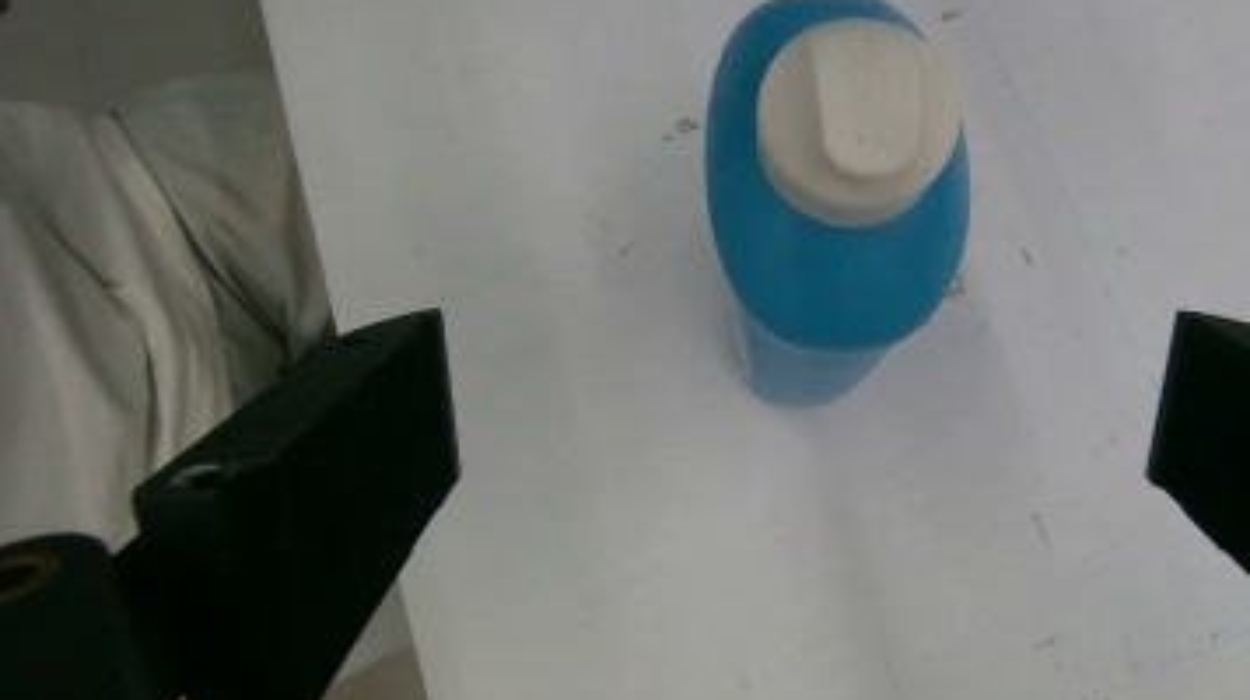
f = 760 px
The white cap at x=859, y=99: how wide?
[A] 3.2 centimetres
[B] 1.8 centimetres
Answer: [A]
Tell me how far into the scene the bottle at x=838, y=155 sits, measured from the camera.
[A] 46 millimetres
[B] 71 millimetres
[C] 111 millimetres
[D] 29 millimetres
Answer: [C]
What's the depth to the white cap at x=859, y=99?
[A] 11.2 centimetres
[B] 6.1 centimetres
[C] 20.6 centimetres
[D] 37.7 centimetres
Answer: [A]
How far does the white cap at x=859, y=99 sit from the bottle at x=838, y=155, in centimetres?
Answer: 0.9 centimetres.
